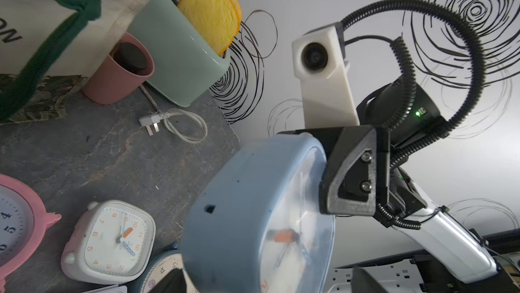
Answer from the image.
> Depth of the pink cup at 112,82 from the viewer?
0.319 m
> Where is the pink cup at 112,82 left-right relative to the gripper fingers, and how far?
left 0.239 m
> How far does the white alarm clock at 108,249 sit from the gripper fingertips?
0.270 m
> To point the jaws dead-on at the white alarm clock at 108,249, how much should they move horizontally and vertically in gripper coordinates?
left 0.203 m and down 0.128 m
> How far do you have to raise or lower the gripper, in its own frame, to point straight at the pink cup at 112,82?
up 0.039 m
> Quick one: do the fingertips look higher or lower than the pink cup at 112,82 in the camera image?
lower
